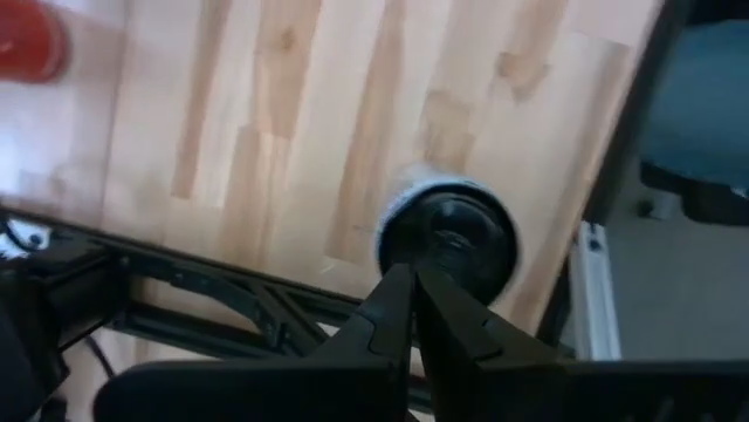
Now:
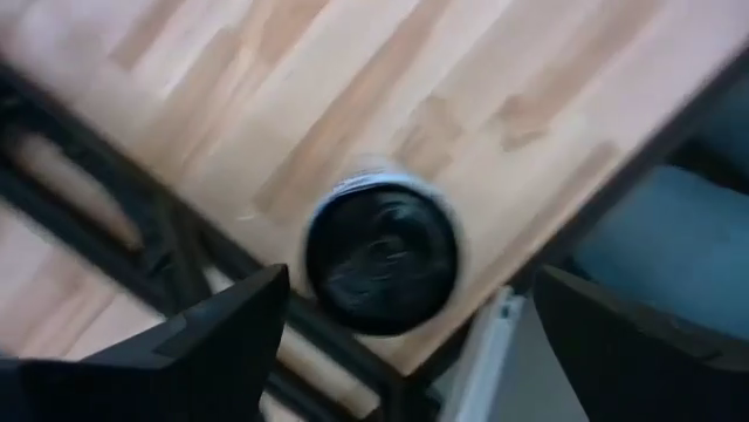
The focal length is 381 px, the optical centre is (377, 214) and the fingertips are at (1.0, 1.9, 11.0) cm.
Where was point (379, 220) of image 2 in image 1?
[429, 224]
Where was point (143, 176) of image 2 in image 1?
[234, 273]
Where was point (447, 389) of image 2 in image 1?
[573, 341]
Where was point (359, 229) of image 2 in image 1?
[418, 238]
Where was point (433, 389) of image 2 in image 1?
[563, 345]
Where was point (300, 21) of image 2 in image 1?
[294, 91]
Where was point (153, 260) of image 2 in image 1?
[275, 333]
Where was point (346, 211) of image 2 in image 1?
[401, 228]
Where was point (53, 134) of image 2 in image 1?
[158, 273]
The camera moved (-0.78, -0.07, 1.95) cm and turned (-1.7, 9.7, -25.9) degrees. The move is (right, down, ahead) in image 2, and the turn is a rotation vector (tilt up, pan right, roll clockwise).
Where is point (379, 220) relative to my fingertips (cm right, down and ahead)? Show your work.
Match in image 1: (429, 224)
Lens distortion: small
Without the rotation = (429, 224) rotated by (1.7, -9.7, 25.9) degrees = (359, 220)
Shift in x = 359 - 379 = -20 px
Pixels from centre = 359 - 377 = -18 px
Depth = (focal length * move right - pixels from centre * move ahead) / shift = (381 * (-0.78) - (-18) * 1.95) / (-20) = (-297.18 - (-35.1)) / (-20) = -262.08 / (-20) = 13.1 cm
Right of the camera = (x - centre x) * depth / focal length = (379 - 377) * 13.1 / 381 = 0.1 cm
Down from the camera = (y - centre y) * depth / focal length = (220 - 214) * 13.1 / 381 = 0.2 cm
From the fingertips = (right, down, depth) - fingertips = (0.1, 0.2, 13.1) - (1.0, 1.9, 11.0) = (-0.9, -1.7, 2.1) cm
Would closing now pinch that exact spot? no
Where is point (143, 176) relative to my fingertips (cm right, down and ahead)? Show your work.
Match in image 1: (234, 273)
Lens distortion: small
Without the rotation = (234, 273) rotated by (1.7, -9.7, 25.9) degrees = (147, 177)
Shift in x = 147 - 143 = 4 px, too small to triangulate
Estimated depth ~ 26.1 cm
Right of the camera ~ -16.3 cm
Down from the camera ~ -2.6 cm
From the fingertips = (right, down, depth) - fingertips = (-16.3, -2.6, 26.1) - (1.0, 1.9, 11.0) = (-17.3, -4.5, 15.1) cm
Would closing now pinch that exact spot? no
